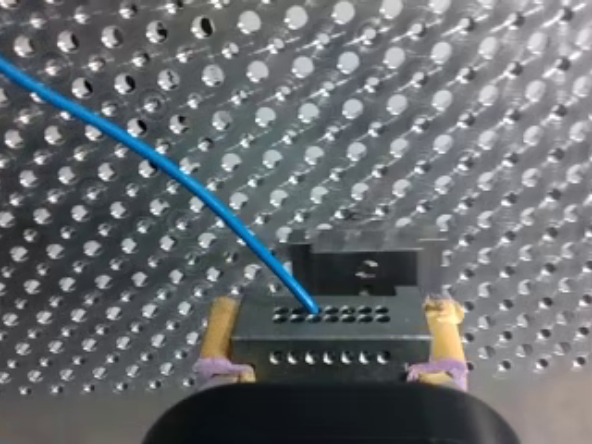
(1) Which one is more distant from the lens: the dark holder at (361, 265) or the spot at (370, 121)?
Solution: The spot at (370, 121)
(2) How far does the dark holder at (361, 265) sit from the spot at (143, 102) (centimeters)?
Solution: Approximately 14.9cm
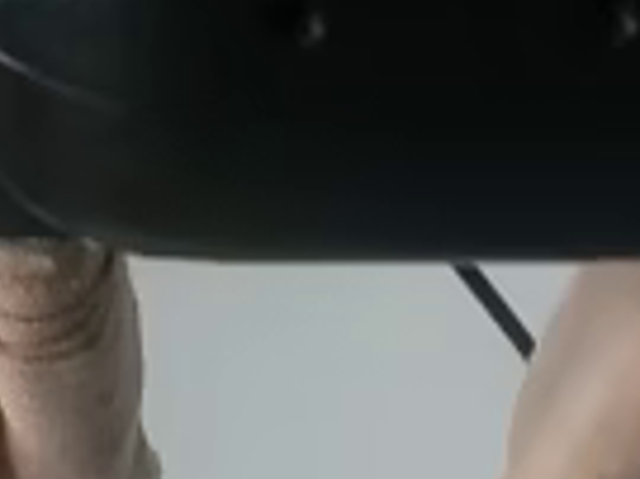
(3) How far does the spot at (414, 391) sit from the spot at (372, 381) (centimeters)?
Solution: Approximately 3.4cm
